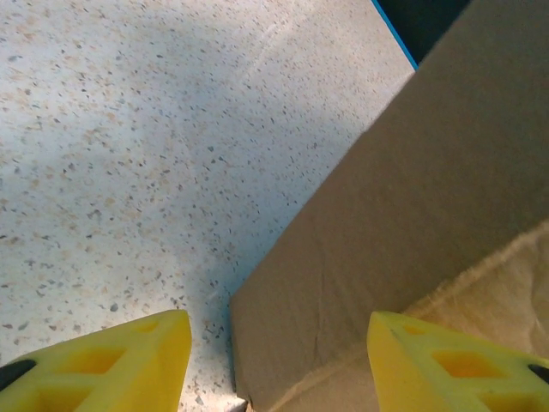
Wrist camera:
Input: In this picture, the brown corrugated cardboard box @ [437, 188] is left of the gripper or right?
Output: Right
Input: how about the brown corrugated cardboard box, up or down from the tool axis in the gripper cam?
Output: Up
Input: find the forward offset of the brown corrugated cardboard box from the fingertips along the gripper's axis
Output: ~0.009 m
